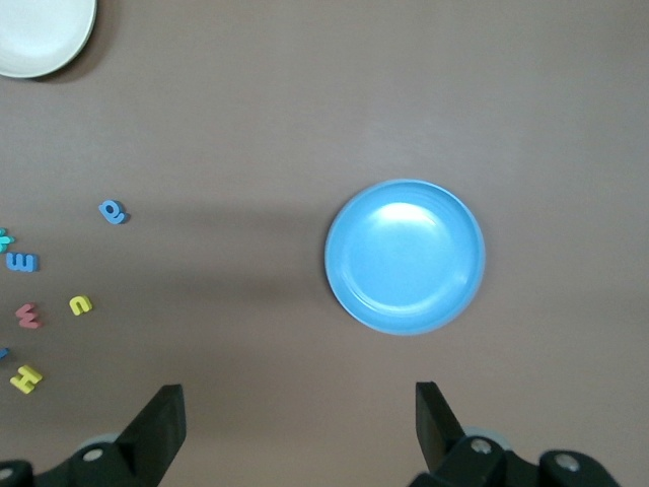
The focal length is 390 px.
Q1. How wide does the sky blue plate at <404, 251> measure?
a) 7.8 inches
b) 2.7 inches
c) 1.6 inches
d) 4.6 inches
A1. a

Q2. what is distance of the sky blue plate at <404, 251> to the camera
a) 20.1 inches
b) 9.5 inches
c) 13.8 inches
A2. a

